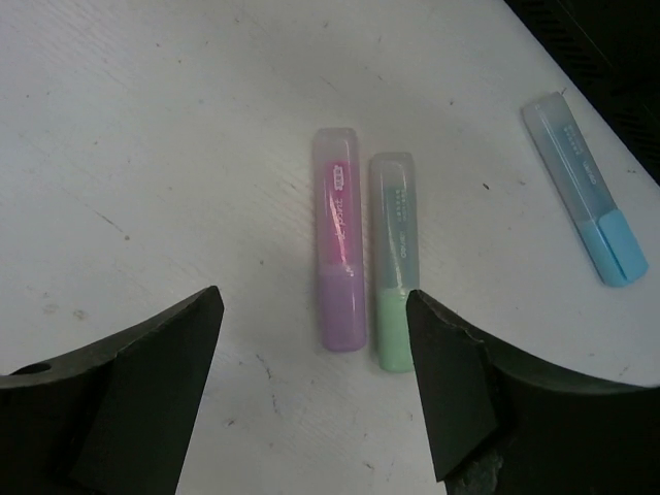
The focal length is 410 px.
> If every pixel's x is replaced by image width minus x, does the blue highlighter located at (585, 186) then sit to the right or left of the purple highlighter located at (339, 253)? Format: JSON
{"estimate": "left"}
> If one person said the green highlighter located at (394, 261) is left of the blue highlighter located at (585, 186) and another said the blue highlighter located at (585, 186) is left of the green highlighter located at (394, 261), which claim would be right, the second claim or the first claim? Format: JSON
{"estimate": "the first claim"}
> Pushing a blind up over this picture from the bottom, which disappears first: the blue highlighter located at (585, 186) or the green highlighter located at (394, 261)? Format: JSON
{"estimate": "the green highlighter"}
